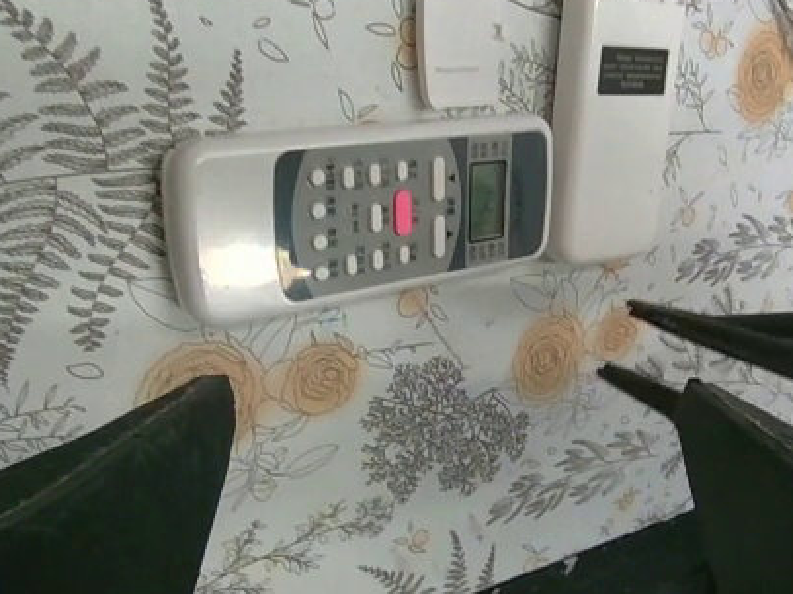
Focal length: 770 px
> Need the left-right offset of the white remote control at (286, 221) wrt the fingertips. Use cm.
5.0 centimeters left
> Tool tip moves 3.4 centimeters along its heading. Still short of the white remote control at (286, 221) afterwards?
Yep
